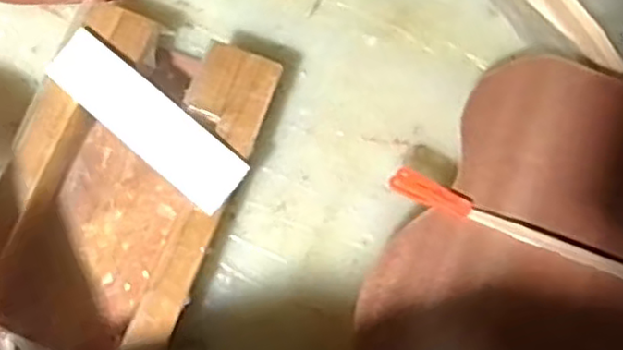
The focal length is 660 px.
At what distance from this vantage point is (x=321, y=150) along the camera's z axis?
58.5cm

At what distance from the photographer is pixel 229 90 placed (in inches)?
20.38

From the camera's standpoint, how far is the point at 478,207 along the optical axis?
1.740ft

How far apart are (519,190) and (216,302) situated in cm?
24.1

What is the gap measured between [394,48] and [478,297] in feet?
0.748

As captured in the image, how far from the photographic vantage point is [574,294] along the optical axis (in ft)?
1.707

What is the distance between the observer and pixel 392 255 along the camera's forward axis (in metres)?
0.512

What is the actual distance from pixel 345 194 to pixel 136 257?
0.181 metres

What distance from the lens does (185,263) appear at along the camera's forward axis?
0.478 meters

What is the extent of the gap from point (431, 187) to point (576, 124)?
127mm

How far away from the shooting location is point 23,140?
479 millimetres

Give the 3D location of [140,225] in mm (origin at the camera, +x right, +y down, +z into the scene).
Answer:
(-139, 42, 526)

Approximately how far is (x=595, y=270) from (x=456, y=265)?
9.3 cm

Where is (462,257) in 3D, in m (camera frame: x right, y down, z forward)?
(0.099, 0.056, 0.516)

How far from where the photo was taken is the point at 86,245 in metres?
0.513

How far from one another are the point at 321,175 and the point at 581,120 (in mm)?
196

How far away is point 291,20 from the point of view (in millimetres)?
610

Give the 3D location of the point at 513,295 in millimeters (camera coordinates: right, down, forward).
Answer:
(131, 81, 515)
